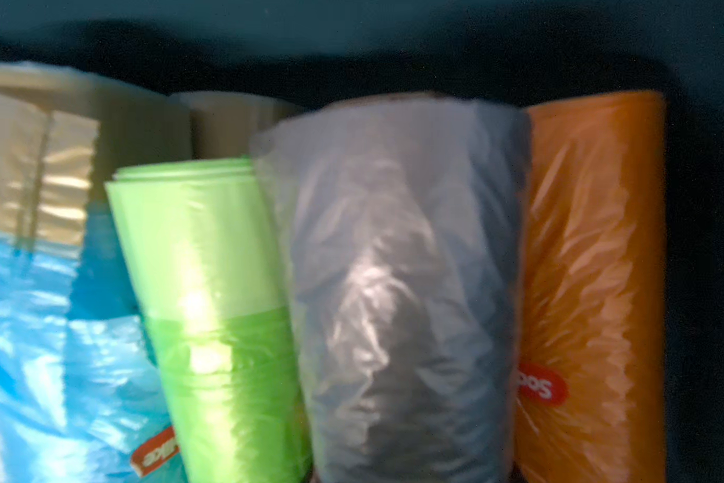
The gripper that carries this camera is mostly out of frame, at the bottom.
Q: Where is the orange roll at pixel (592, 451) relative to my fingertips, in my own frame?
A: Right: 0.046 meters, up: 0.009 meters, forward: 0.000 meters.
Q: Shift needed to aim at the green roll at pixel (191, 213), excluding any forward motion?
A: Left: 0.042 meters, up: 0.068 meters.
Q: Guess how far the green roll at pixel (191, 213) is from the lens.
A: ~0.065 meters.
